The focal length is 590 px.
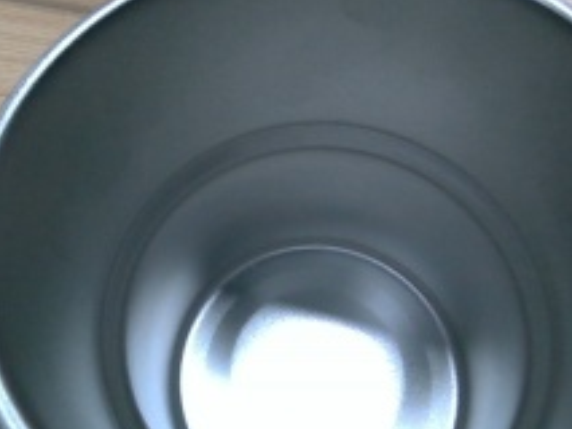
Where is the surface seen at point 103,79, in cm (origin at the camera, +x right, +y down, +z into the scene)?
(-2.2, -1.6, 6.9)

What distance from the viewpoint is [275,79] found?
0.08 meters

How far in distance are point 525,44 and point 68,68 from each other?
5.3 centimetres

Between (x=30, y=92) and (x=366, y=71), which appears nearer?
(x=30, y=92)

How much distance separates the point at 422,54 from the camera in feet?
0.26

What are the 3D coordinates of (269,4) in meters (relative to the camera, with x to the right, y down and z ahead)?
(-0.002, -0.028, 0.074)

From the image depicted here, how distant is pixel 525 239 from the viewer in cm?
8.0

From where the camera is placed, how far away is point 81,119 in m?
0.07

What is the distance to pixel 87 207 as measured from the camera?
0.243ft

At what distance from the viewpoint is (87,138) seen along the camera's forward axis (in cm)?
7.0

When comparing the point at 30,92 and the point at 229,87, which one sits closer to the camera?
the point at 30,92

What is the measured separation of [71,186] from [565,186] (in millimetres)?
60

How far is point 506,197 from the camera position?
0.08 m

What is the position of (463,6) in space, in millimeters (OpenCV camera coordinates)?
(22, -26, 71)

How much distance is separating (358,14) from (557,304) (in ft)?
0.15

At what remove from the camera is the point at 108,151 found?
0.07 m

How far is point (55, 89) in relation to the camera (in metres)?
0.06
